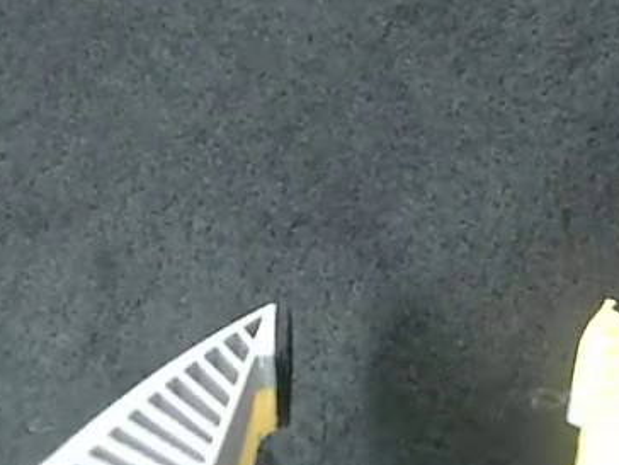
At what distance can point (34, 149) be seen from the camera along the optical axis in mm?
161

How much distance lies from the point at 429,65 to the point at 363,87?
13 mm

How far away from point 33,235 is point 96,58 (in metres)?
0.038

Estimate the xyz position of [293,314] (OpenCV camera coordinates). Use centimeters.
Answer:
(-0.3, 1.5, 14.7)

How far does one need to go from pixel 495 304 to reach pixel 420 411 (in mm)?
24

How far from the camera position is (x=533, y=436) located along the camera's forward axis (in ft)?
0.447

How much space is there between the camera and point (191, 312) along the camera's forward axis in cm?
15.1

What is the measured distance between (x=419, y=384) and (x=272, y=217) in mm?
41

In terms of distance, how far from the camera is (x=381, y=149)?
0.146m

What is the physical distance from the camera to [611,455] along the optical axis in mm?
89

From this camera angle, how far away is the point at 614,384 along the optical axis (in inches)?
4.04

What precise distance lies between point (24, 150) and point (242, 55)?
0.163 ft

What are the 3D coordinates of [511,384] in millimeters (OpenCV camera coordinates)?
(36, 27, 138)

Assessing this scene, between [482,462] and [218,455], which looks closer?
[218,455]

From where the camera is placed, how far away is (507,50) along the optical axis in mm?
142

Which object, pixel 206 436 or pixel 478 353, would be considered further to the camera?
pixel 478 353

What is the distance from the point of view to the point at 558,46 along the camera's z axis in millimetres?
141

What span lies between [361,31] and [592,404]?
8.2 cm

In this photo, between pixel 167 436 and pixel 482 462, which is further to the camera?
pixel 482 462

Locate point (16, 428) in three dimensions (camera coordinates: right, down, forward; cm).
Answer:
(-5.8, 3.9, 15.7)

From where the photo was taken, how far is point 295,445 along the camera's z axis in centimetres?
14.5
